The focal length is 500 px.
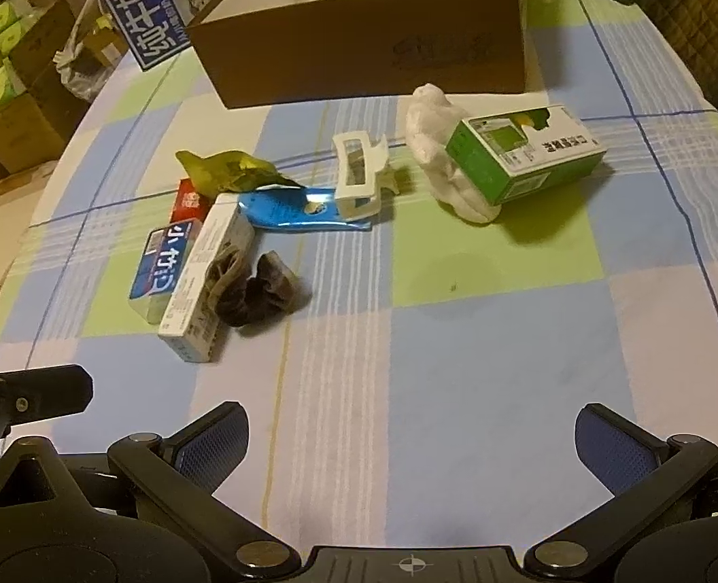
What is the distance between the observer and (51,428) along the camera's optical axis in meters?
0.39

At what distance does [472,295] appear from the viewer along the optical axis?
345 millimetres

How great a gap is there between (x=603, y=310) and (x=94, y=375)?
16.30 inches

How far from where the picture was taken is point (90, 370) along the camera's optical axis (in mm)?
410

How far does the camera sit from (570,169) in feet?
1.12

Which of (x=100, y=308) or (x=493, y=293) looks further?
(x=100, y=308)

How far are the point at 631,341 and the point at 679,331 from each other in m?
0.04

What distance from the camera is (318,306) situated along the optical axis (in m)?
0.38

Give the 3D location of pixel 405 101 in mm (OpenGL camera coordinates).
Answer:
(44, 189, -482)

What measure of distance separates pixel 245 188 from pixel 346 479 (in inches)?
10.19

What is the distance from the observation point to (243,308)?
1.189 feet

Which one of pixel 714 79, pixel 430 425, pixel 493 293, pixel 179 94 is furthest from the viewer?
pixel 714 79

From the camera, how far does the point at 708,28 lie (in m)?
0.62

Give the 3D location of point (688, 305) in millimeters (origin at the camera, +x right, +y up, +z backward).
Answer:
(220, -10, -291)

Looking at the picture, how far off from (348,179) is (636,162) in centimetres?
23.9

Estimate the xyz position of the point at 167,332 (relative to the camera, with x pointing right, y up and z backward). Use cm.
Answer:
(-14.1, -3.0, -35.6)

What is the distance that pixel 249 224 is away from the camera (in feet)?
1.40

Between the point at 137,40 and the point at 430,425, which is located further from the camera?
the point at 137,40

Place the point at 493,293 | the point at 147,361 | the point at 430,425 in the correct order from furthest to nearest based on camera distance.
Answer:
1. the point at 147,361
2. the point at 493,293
3. the point at 430,425

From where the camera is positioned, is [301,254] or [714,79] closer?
[301,254]

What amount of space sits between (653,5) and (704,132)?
421mm

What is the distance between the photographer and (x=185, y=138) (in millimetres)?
559

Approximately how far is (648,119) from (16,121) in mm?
1467
